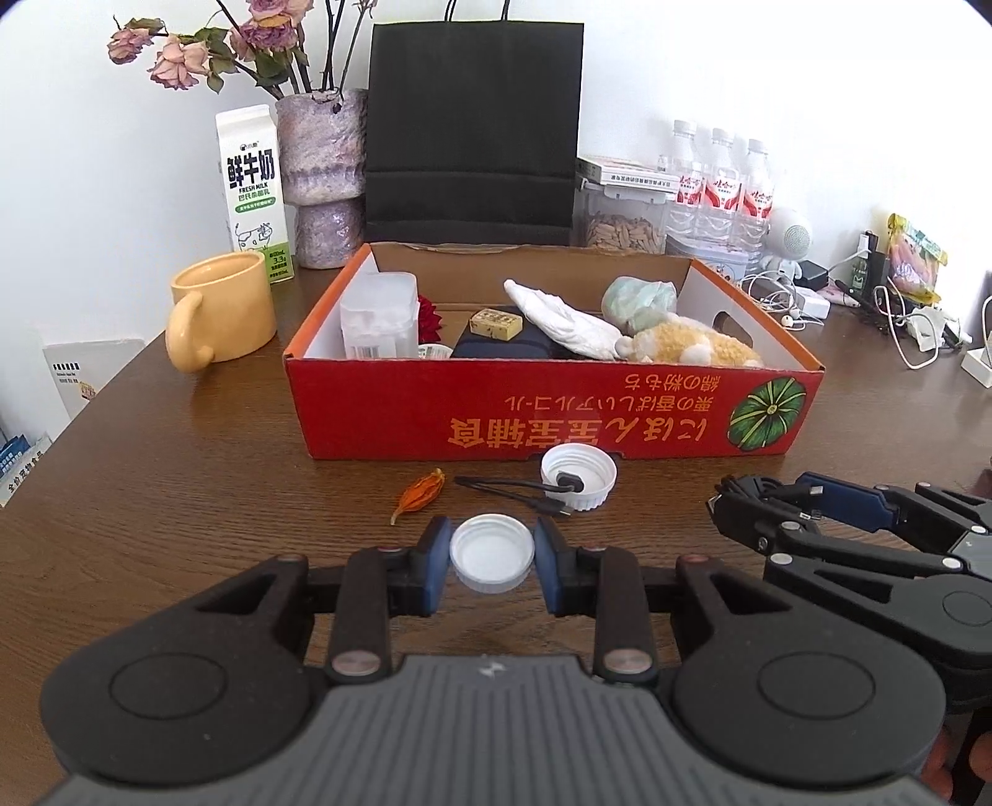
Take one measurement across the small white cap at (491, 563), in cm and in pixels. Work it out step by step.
True size ≈ 2.4 cm
Endpoints: (491, 513), (491, 593)
Apparent size = 593 − 513 = 80 px
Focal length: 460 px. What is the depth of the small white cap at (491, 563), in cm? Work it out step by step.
Depth = focal length × true size ÷ apparent size = 460 × 2.4 ÷ 80 = 13.8 cm
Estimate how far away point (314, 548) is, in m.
0.215
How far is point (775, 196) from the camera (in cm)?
57.6
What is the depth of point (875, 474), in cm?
26.6
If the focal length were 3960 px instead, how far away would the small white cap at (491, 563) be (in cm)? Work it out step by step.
Depth = focal length × true size ÷ apparent size = 3960 × 2.4 ÷ 80 = 118.8 cm
